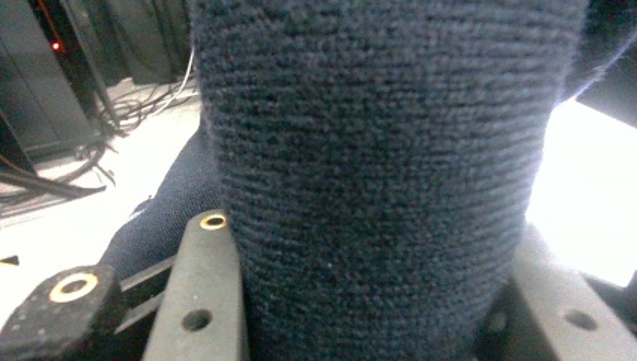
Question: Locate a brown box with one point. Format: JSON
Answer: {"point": null}

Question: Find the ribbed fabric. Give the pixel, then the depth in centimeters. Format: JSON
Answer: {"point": [376, 173], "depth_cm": 5.3}

